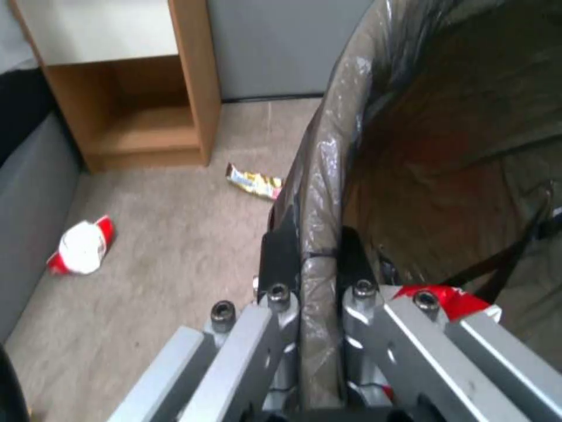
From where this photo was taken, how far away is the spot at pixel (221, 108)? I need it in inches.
approximately 43.0 inches
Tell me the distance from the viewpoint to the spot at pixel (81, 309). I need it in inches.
approximately 25.2 inches
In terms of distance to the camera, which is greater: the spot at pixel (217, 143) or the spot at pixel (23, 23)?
the spot at pixel (217, 143)
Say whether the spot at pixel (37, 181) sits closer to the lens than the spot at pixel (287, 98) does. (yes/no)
yes
